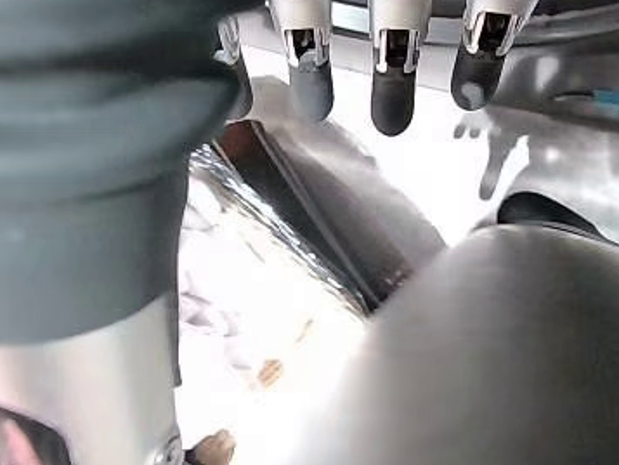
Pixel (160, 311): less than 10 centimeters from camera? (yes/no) Yes.
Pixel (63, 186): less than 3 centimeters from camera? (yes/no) No.
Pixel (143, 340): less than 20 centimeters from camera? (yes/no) Yes.
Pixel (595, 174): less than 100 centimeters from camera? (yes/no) Yes.
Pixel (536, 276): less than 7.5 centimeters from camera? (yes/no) No.
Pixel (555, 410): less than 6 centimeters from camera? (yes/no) No.
